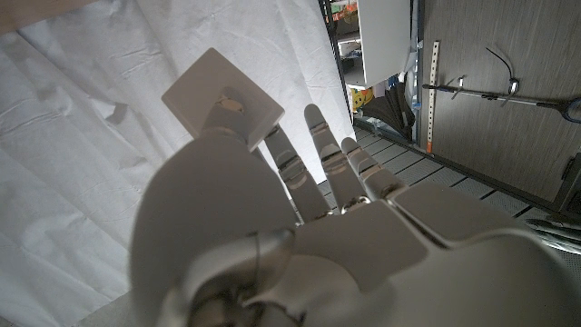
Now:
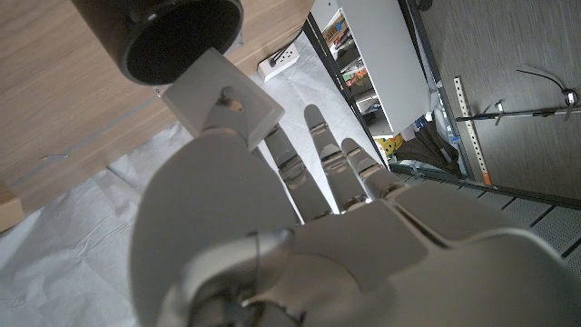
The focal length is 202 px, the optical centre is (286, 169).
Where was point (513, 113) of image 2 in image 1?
[468, 91]
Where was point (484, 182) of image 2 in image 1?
[426, 149]
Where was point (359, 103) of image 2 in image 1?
[341, 43]
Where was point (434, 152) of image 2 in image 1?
[396, 114]
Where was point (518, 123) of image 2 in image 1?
[468, 102]
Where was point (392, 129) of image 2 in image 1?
[366, 81]
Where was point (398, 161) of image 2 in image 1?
[364, 117]
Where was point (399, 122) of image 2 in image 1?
[374, 75]
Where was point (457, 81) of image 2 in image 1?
[436, 45]
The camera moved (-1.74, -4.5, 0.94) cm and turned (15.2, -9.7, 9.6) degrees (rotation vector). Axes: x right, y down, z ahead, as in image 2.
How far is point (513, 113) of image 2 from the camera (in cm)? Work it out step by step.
Same point in image 1: (468, 91)
Lens distortion: small, but non-square pixels can throw off triangulation
Depth by eye ~ 143.2 cm
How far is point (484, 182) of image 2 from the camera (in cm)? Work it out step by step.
Same point in image 1: (426, 149)
Lens distortion: small
Without the rotation = (426, 149) rotated by (-15.2, 9.7, -9.6) degrees = (481, 174)
Parallax in y = 174 - 182 = -8 px, too small to triangulate
Depth by eye ~ 191.9 cm
